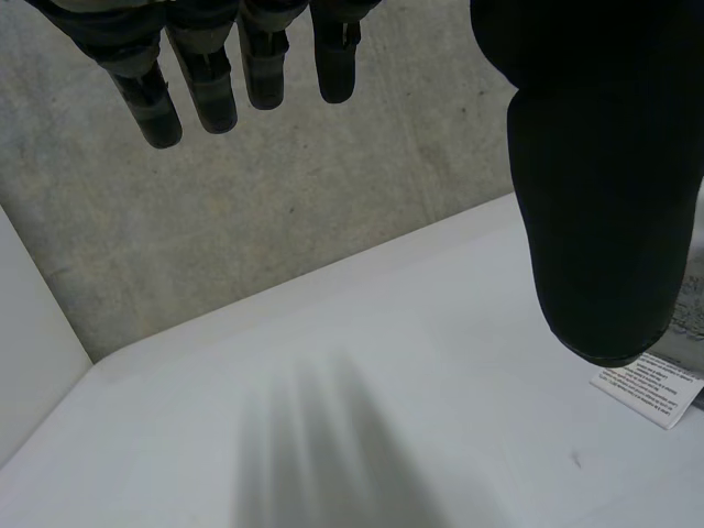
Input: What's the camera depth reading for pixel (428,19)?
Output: 63.9 cm
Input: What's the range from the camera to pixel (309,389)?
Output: 33.8 cm
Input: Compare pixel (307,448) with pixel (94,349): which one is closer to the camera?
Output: Pixel (307,448)
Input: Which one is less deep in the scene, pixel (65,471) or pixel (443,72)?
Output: Pixel (65,471)
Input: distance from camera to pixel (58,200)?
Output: 59.1 cm
